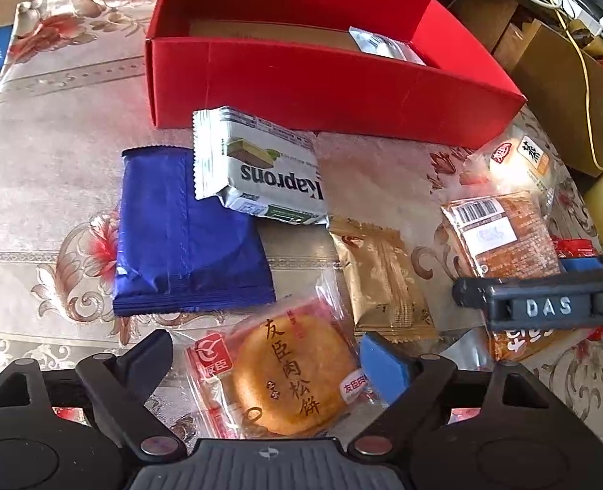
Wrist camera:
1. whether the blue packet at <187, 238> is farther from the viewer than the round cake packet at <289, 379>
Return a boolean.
True
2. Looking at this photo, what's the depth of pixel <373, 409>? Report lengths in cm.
Approximately 15 cm.
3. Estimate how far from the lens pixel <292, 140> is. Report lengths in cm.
Approximately 20 cm.
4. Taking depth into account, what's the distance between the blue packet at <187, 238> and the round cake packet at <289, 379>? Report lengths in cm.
Approximately 8 cm.
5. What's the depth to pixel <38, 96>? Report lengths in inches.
Approximately 8 in.
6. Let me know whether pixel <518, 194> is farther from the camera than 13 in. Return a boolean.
False
